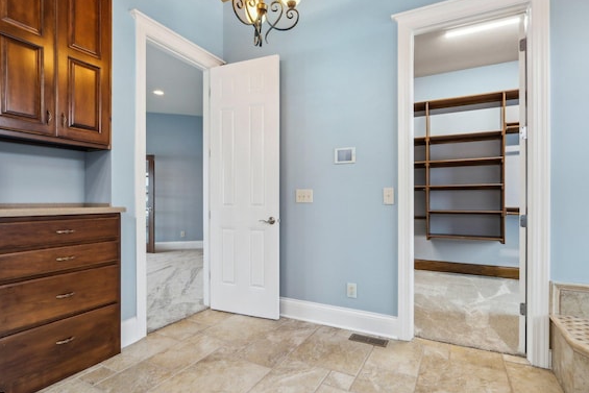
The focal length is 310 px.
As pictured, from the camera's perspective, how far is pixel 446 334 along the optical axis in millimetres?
2440

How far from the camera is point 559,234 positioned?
6.34 feet

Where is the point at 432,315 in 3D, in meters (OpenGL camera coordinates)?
(1.28, -1.10, -2.83)

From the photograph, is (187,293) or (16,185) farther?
(187,293)

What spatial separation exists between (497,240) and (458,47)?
8.14ft

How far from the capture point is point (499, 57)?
155 inches

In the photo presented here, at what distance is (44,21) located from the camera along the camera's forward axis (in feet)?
5.91

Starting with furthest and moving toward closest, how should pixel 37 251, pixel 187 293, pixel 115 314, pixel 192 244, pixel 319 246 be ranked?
pixel 192 244 > pixel 187 293 > pixel 319 246 > pixel 115 314 > pixel 37 251

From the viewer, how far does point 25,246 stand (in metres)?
1.66

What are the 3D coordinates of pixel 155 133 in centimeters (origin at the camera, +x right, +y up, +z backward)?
(-293, 132, -659)

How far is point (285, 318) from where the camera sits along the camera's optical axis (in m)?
2.78

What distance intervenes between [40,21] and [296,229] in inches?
87.0

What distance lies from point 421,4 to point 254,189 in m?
1.95

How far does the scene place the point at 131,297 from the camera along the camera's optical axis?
232cm

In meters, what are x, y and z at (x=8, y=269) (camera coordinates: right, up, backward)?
(-1.46, -0.37, -1.60)

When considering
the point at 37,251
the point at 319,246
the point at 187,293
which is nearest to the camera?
the point at 37,251

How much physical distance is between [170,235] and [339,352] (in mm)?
5368

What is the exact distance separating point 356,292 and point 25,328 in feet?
7.00

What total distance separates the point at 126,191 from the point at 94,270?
60 cm

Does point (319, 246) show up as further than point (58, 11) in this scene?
Yes

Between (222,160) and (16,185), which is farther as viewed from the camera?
(222,160)

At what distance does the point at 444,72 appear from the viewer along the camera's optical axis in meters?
4.37

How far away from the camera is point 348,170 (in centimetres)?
257
